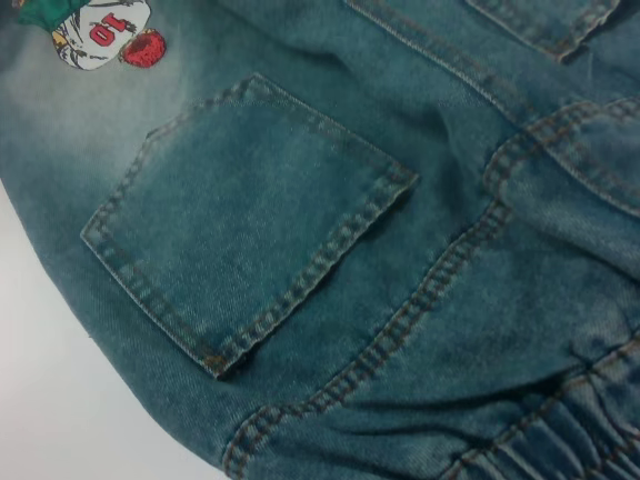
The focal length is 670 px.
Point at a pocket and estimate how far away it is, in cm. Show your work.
Location: (246, 197)
Endpoints: (142, 308), (321, 115)
Apparent size = √((321 − 142)² + (308 − 115)²) = 263 px
True size ≈ 12.0 cm
Depth = focal length × true size ÷ apparent size = 670 × 12.0 ÷ 263 = 30.6 cm
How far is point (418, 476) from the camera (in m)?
0.23
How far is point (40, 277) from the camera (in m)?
0.34
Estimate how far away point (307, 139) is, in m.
0.31
